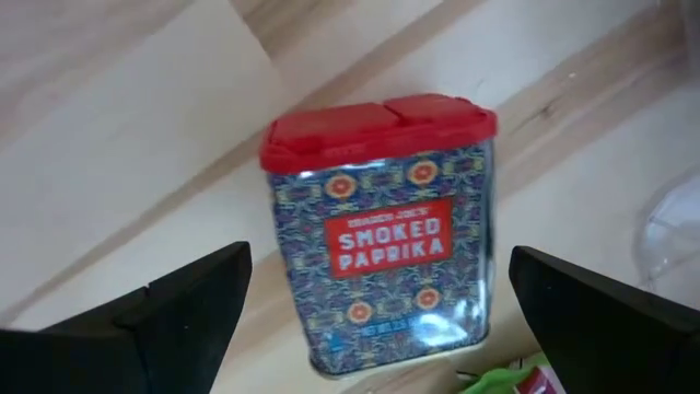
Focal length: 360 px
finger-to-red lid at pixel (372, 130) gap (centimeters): 4.0
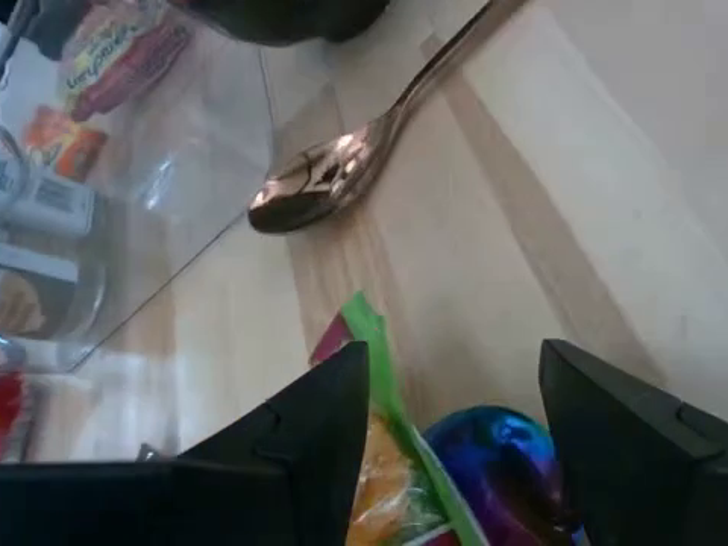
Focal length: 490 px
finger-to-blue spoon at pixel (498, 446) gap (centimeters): 2.2
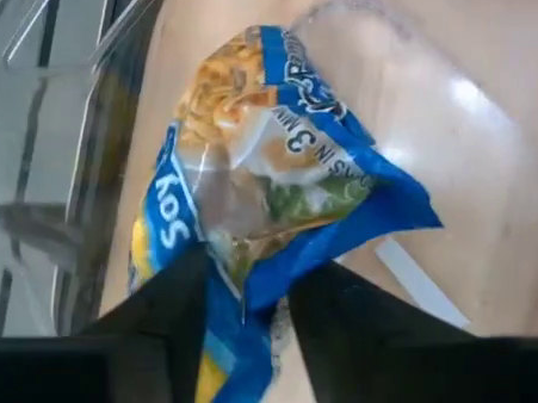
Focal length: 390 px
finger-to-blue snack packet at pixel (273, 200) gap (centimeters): 2.7
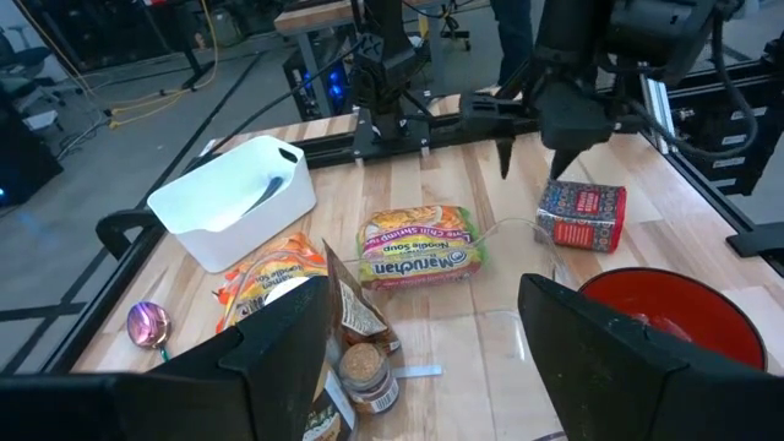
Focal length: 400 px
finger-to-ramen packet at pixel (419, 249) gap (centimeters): 30.8
